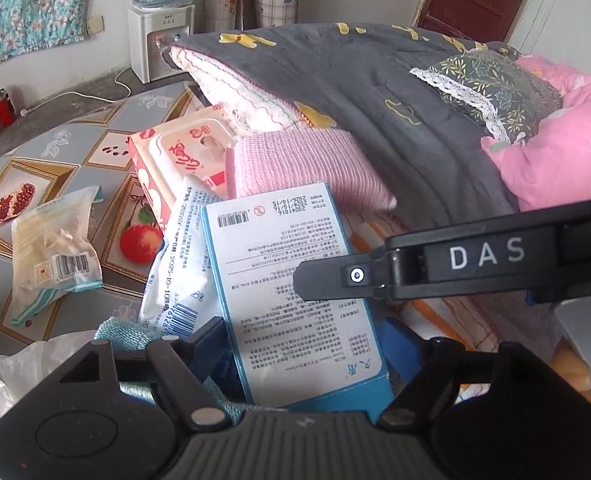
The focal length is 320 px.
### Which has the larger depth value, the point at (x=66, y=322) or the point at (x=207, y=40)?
the point at (x=207, y=40)

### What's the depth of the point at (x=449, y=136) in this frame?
38.3 cm

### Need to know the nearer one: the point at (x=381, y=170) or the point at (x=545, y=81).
the point at (x=381, y=170)

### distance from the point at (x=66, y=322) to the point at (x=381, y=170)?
31.7 cm

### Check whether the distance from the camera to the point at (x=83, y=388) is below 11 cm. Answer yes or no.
yes

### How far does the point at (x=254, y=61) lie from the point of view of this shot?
35.8 cm

